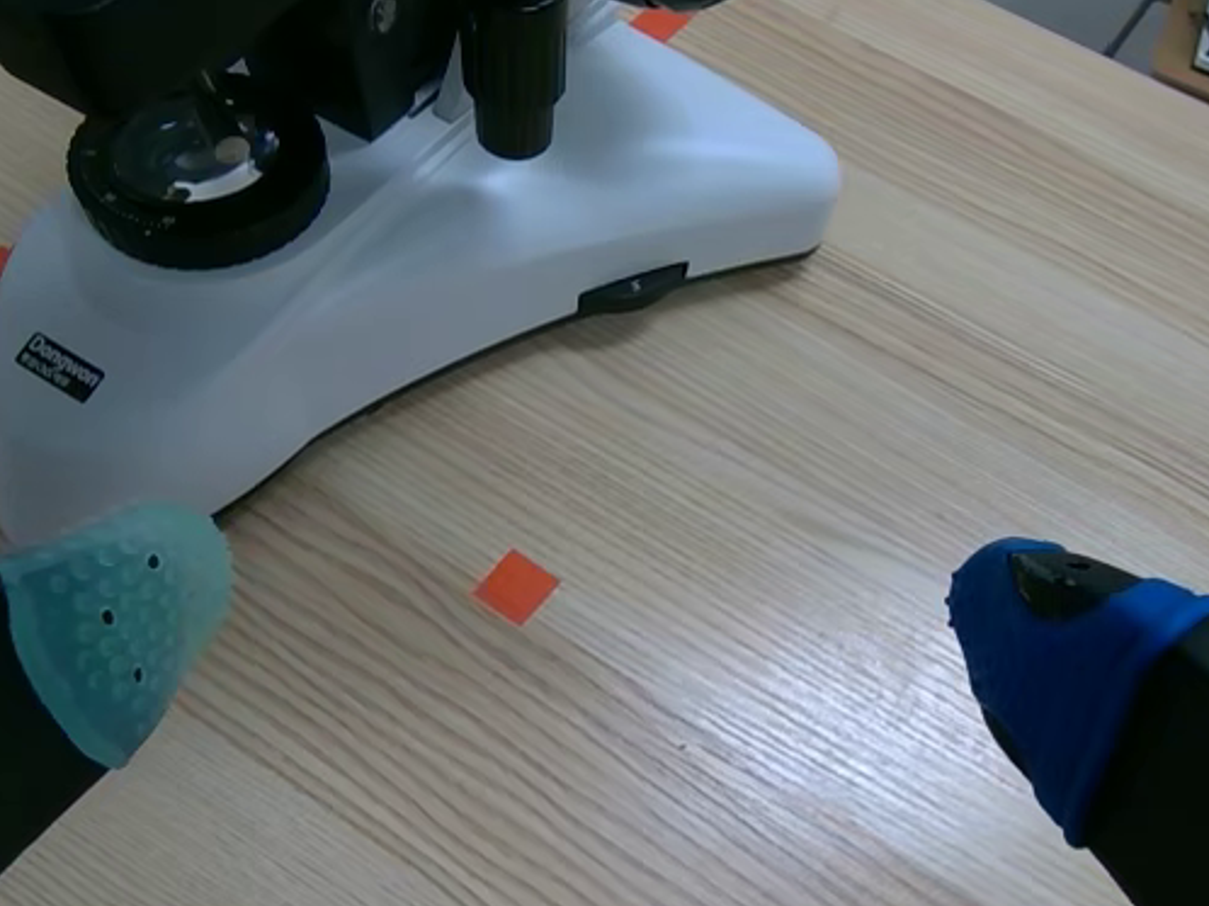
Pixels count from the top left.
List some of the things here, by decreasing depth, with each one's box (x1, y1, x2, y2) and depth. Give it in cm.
- orange square sticker: [631, 10, 692, 44]; 42.1 cm
- orange square sticker: [473, 549, 561, 627]; 29.4 cm

